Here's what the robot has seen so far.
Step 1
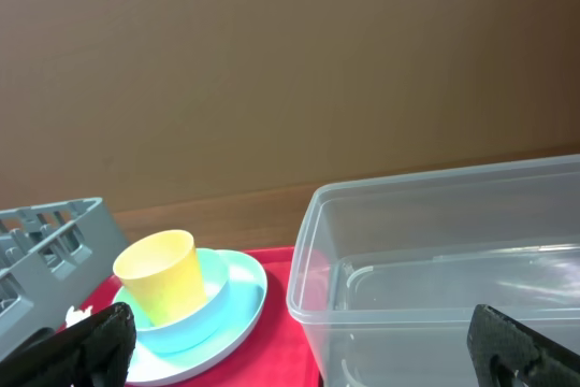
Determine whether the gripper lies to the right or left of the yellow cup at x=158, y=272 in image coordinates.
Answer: right
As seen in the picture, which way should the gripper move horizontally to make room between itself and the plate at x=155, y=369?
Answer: right
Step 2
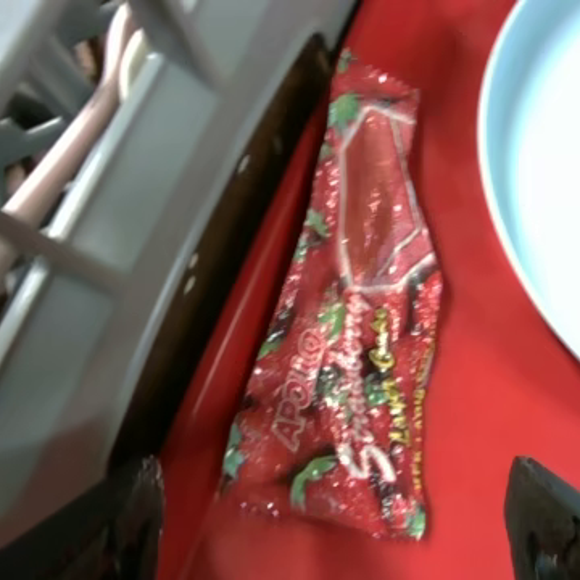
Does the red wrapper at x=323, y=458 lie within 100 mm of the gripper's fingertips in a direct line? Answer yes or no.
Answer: yes
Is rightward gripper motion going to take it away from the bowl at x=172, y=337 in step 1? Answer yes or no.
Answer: yes
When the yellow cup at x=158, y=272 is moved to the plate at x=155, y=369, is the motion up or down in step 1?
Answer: down
